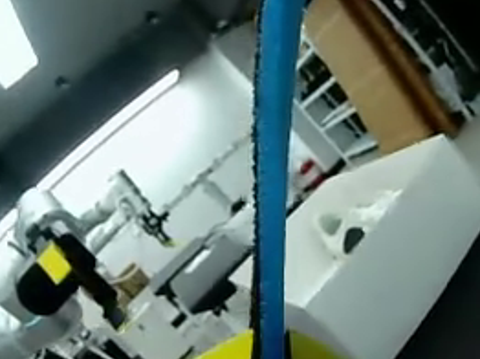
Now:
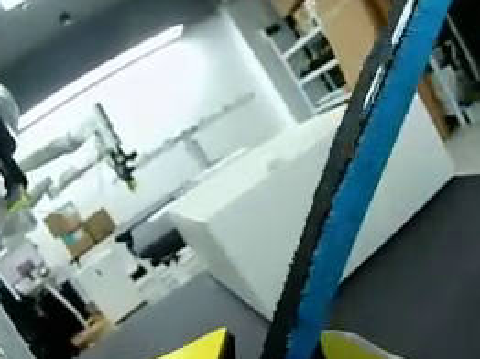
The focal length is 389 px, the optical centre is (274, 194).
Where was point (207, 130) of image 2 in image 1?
[222, 169]
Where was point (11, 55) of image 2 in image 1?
[15, 128]
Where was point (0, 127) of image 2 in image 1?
[78, 247]
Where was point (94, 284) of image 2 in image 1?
[138, 339]
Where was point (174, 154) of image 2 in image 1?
[194, 198]
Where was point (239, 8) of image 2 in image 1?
[228, 41]
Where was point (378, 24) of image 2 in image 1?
[368, 38]
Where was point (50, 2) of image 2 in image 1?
[44, 70]
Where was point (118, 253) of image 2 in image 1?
[157, 305]
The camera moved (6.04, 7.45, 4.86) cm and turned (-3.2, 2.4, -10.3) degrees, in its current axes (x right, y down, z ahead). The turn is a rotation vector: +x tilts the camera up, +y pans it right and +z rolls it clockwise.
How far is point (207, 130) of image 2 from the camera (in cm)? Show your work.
Same point in image 1: (222, 169)
Lens distortion: small
With the camera's turn undone = (222, 169) rotated by (3.2, -2.4, 10.3) degrees = (212, 136)
Disparity in y = 136 − 130 = 6 px, too small to triangulate
Estimated depth ≈ 465.2 cm
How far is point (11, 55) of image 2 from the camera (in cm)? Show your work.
Same point in image 1: (15, 128)
Lens distortion: too large to triangulate
Estimated depth ≈ 374.5 cm
